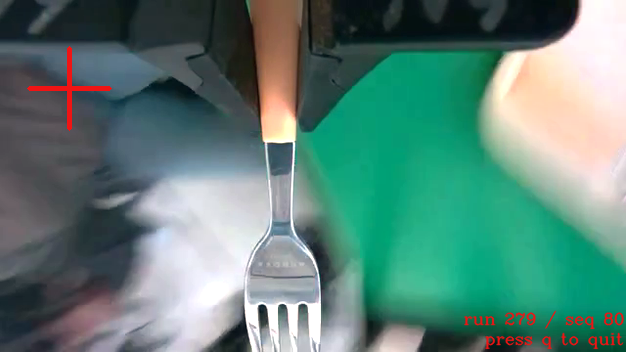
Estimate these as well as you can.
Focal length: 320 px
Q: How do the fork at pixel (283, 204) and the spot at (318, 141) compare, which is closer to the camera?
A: fork at pixel (283, 204)
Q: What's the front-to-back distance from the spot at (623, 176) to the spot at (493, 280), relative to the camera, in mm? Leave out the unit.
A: 125
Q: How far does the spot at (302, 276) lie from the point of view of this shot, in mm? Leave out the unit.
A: 112
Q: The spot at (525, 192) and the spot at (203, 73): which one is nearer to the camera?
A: spot at (203, 73)
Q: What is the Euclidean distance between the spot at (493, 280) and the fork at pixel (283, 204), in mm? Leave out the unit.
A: 362
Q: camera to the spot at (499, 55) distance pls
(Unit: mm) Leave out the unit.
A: 224
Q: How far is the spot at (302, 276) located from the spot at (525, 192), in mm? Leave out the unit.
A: 262
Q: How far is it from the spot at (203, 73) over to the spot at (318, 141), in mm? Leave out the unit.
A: 264
